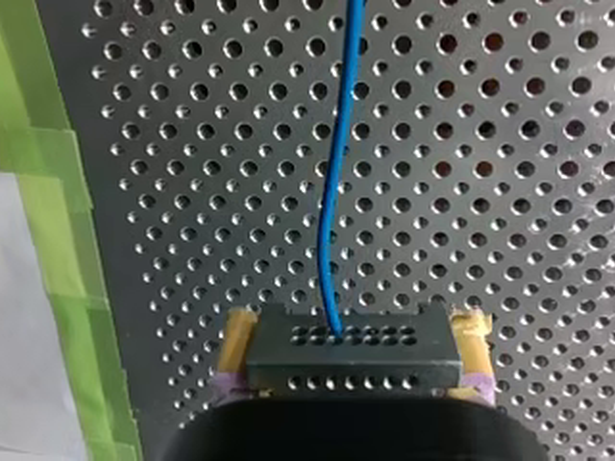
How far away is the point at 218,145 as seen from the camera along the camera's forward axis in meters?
0.303

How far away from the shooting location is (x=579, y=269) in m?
0.297

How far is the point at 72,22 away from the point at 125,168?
7.4 centimetres

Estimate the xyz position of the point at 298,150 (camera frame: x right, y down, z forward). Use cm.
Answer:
(-0.4, -4.1, 29.7)

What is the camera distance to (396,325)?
11.5 cm

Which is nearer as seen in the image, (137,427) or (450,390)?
(450,390)

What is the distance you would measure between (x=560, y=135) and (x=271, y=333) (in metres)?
0.208

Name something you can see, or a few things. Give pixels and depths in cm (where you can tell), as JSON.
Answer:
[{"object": "blue cable", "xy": [327, 210]}, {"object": "black connector block", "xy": [346, 354], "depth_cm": 10.7}]

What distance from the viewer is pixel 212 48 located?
11.07 inches

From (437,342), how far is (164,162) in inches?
9.27

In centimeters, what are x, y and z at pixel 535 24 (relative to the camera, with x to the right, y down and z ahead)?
(9.9, -9.0, 24.9)

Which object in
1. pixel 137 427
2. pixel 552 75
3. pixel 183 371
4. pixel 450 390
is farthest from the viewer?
pixel 137 427

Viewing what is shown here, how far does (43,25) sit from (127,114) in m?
0.055

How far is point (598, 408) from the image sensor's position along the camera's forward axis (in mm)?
335

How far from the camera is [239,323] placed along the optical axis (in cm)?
12.5

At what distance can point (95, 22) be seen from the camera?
286 mm

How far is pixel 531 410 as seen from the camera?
0.351 meters

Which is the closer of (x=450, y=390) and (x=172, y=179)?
(x=450, y=390)
